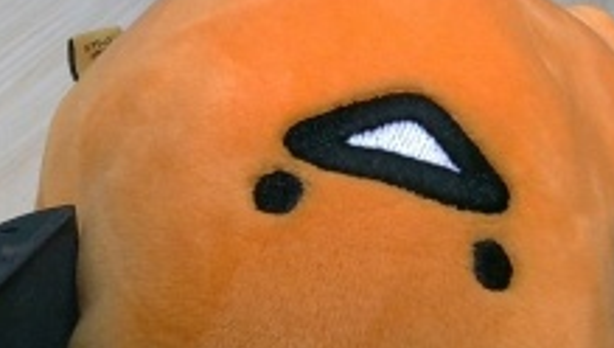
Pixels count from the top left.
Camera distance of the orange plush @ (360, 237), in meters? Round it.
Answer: 0.07 meters
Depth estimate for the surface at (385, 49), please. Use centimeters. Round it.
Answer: 8 centimeters
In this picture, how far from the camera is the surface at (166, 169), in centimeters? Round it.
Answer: 8 centimeters
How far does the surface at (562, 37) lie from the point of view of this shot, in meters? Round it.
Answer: 0.10 meters
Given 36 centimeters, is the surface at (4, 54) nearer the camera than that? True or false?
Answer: True
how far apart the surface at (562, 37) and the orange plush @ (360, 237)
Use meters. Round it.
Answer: 0.05 meters
